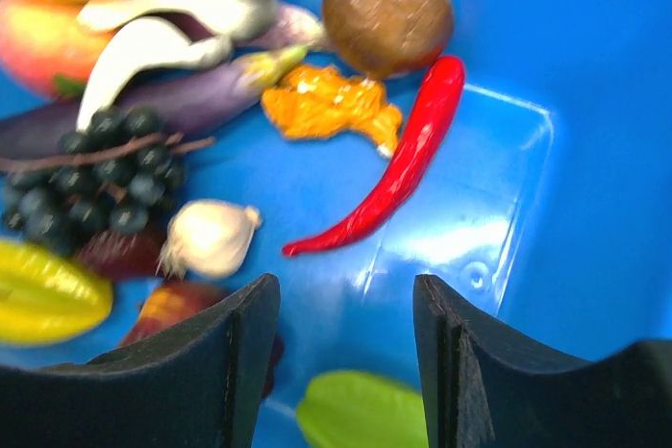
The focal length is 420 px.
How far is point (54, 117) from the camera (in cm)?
23.2
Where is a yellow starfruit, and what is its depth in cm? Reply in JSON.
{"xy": [27, 289], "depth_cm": 23.6}
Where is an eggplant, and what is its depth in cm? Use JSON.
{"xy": [152, 101], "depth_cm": 23.8}
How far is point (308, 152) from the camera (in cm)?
27.4
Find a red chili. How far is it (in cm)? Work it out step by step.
Position in the image: (397, 163)
Edge pixels: (322, 251), (466, 76)
Size in the image = sqrt((466 - 322)**2 + (251 - 76)**2) = 227 px
True size ~ 13.7 cm
Depth = focal length * true size / size in the image = 420 * 13.7 / 227 = 25.3 cm
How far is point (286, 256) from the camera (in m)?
0.268
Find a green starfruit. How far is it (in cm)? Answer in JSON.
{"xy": [363, 418], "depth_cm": 21.5}
